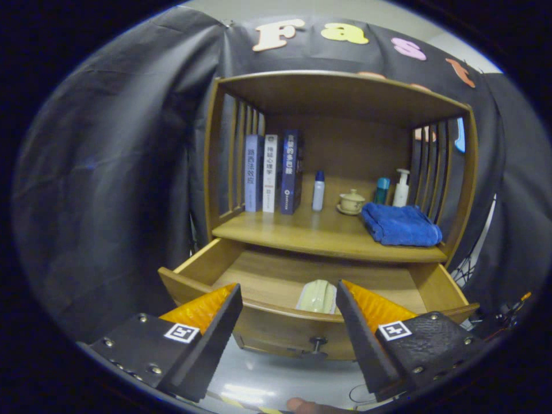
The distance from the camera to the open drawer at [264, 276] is 16.2 inches.
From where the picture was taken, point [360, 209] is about 21.4 inches away.
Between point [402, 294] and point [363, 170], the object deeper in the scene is point [363, 170].
